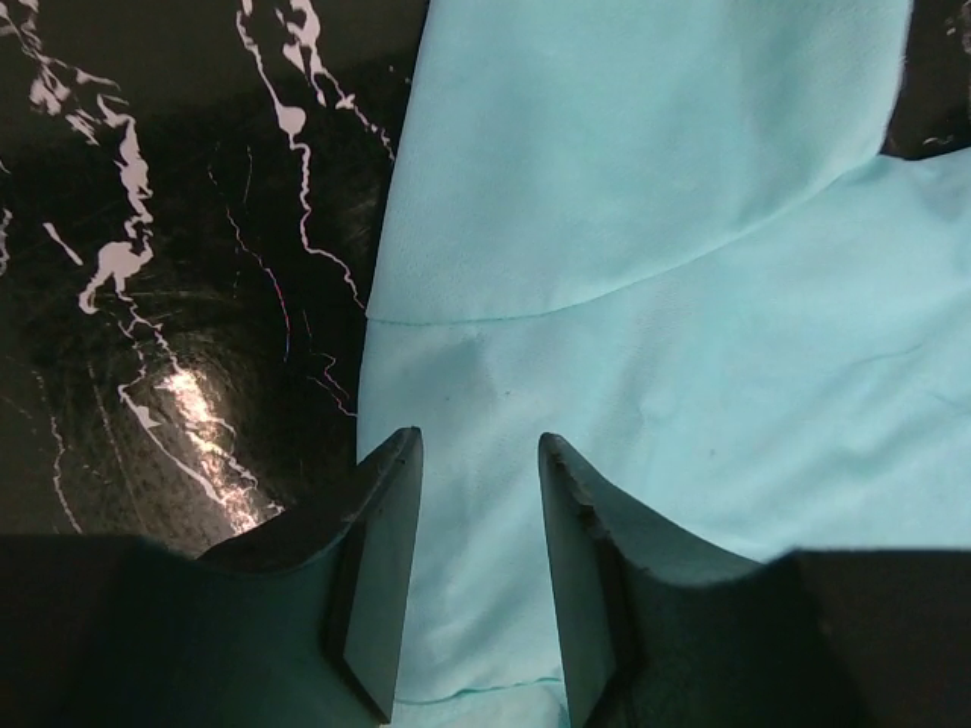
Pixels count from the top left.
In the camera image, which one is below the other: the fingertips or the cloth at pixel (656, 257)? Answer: the fingertips
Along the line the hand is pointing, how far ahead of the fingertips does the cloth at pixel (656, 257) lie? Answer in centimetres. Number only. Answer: 6.9
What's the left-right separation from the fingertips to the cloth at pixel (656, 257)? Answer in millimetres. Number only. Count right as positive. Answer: 55
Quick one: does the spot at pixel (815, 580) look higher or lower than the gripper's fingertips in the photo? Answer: lower
